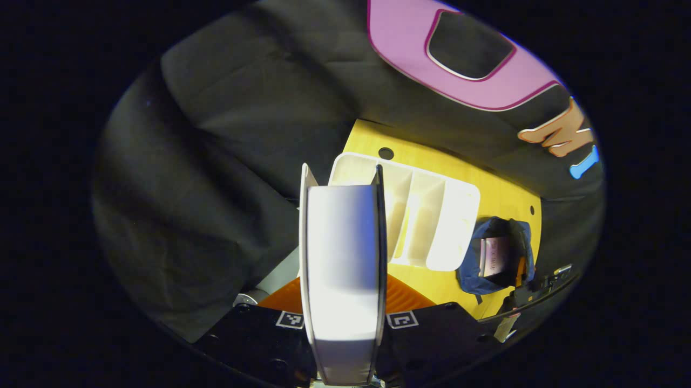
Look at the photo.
The distance of the white bookshelf near (432, 215) from the spot at pixel (204, 161) is about 0.592 metres.
The z-distance from the camera to the blue schoolbag near (488, 253) is 0.413 metres.
The spot at pixel (337, 72) is at a depth of 0.293 metres.
The distance from the camera to the white bookshelf near (432, 215) comes out to 0.389 metres.
